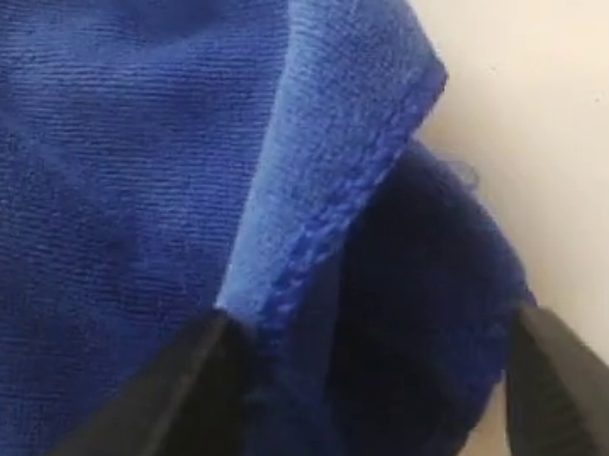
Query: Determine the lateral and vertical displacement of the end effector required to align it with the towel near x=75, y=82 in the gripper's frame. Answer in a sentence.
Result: Move 2.2 in left and 1.1 in up.
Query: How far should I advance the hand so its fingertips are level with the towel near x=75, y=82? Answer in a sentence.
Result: The towel near x=75, y=82 is 2.0 in ahead.
